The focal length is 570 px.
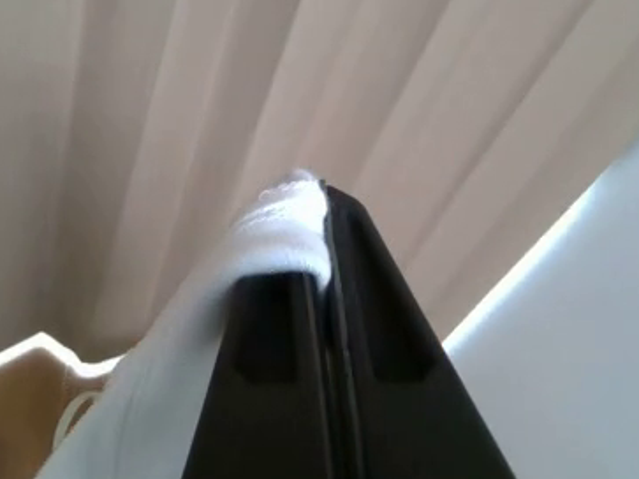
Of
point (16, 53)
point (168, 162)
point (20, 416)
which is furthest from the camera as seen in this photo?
point (20, 416)

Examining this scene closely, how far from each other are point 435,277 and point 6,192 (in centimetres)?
82.4

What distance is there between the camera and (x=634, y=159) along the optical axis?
100.1 centimetres

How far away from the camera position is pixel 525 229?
43.66 inches

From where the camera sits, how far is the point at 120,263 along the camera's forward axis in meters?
1.052

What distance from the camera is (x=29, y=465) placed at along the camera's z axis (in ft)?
3.470

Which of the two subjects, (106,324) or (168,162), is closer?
(168,162)

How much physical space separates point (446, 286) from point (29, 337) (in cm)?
91.1

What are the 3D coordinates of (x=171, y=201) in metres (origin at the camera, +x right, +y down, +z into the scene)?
(-0.253, -0.065, 0.953)

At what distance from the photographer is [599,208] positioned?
1057mm

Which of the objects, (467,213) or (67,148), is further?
(467,213)

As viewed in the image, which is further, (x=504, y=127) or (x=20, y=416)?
(x=20, y=416)

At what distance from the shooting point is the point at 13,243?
96.5 cm

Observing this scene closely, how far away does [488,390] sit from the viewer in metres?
1.244

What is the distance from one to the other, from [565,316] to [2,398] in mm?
1121

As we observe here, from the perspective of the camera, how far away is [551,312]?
1123 millimetres

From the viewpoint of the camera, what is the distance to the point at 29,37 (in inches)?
27.61

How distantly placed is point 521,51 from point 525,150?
196 mm

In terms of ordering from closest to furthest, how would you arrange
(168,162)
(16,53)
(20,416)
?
(16,53)
(168,162)
(20,416)

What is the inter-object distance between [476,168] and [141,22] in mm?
569

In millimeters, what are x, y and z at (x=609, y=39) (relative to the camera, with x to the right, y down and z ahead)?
(392, -272, 799)

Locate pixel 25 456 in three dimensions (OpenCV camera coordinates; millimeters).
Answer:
(-577, 428, 1071)

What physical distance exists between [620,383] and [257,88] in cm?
74.5
